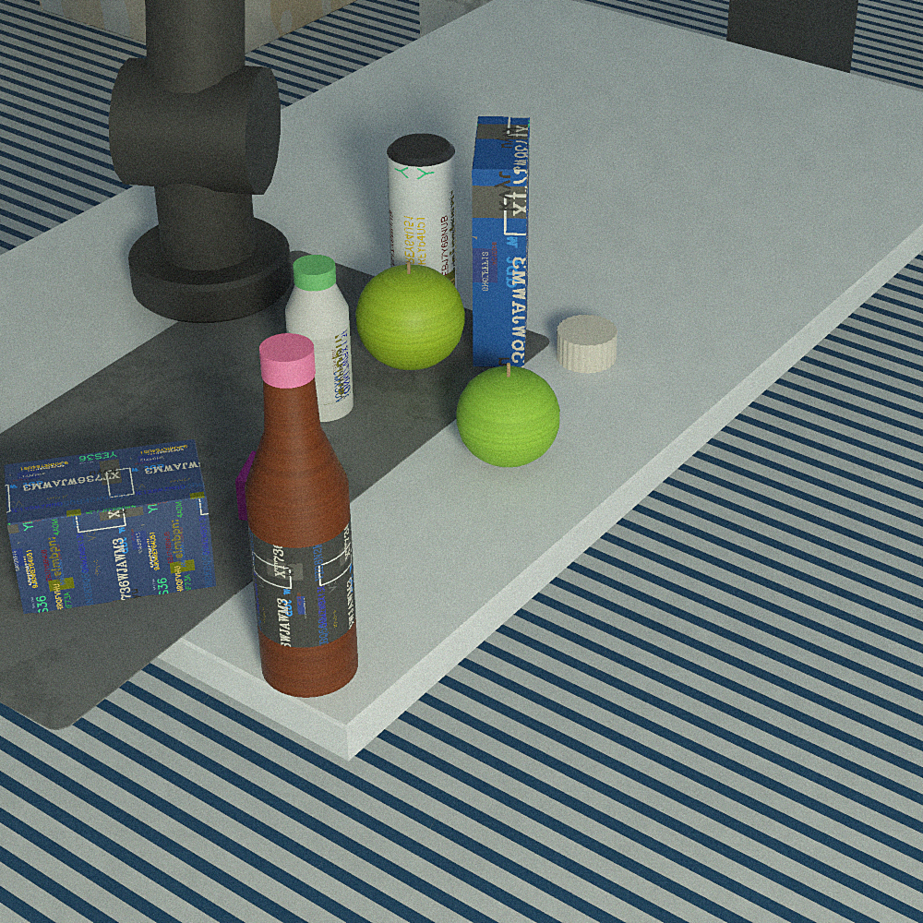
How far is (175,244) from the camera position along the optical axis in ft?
4.904

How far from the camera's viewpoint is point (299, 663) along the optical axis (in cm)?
112.6

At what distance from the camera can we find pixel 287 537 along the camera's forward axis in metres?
1.072

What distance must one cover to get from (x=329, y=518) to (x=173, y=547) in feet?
0.560

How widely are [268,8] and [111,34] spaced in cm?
32.0

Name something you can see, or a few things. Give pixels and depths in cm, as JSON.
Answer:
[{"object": "box", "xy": [109, 526], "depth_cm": 118.2}, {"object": "bottle", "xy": [327, 330], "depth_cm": 134.2}]

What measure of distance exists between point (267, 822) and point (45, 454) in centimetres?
67.1

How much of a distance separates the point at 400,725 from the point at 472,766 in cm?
9.9

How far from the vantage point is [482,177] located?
135.2cm

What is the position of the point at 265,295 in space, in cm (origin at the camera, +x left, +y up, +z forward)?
(15.7, 13.3, 150.8)

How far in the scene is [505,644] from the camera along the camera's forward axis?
6.972 ft

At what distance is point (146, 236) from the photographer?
1.549m

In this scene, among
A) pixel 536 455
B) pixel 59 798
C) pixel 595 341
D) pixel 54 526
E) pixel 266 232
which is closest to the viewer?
pixel 54 526

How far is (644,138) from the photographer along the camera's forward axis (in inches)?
69.84

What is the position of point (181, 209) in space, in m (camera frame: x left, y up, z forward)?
(0.220, 0.198, 1.473)

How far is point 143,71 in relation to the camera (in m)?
1.439

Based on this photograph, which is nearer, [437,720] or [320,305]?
[320,305]

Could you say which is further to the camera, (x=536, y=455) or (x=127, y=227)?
(x=127, y=227)
